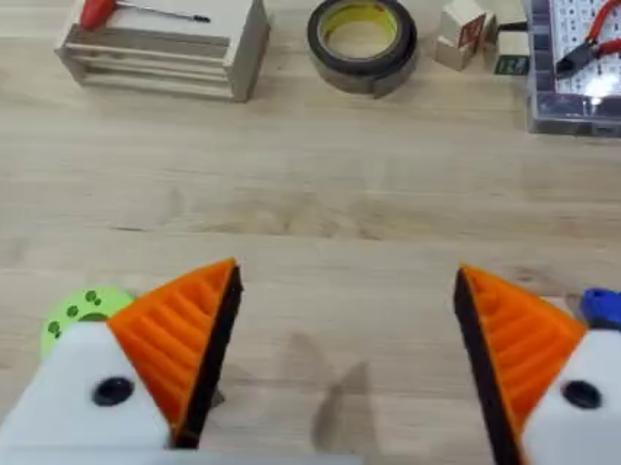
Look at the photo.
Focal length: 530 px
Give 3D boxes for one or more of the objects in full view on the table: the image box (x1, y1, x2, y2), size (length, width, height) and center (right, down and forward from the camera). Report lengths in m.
- small wooden block: [493, 32, 531, 76]; [0.031, 0.028, 0.030]; [0.201, -0.176, 0.532] m
- small wooden block: [433, 36, 476, 71]; [0.039, 0.020, 0.026]; [0.144, -0.177, 0.540] m

